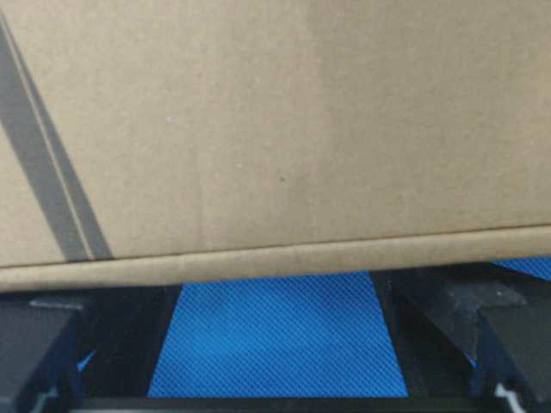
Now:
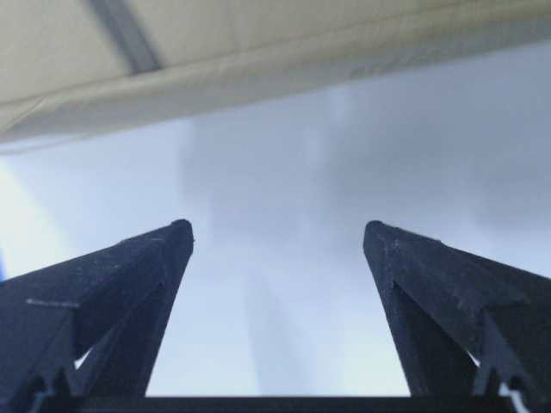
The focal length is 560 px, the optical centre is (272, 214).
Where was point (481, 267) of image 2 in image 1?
on the gripper
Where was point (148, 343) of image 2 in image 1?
on the gripper
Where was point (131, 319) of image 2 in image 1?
on the gripper
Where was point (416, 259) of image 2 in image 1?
on the gripper
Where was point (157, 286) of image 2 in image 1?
on the gripper
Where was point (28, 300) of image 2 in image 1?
on the gripper
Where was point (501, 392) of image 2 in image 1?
on the gripper
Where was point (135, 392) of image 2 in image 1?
on the gripper
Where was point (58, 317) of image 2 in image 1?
on the gripper
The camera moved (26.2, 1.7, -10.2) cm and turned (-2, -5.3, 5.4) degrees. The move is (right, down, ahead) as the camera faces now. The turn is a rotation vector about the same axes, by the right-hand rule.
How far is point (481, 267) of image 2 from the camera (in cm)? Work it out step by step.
In image 1: it moves with the camera, so can't triangulate
Depth by eye ~ 10.6 cm
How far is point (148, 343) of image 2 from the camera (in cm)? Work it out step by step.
In image 1: it moves with the camera, so can't triangulate
Depth by eye ~ 12.6 cm
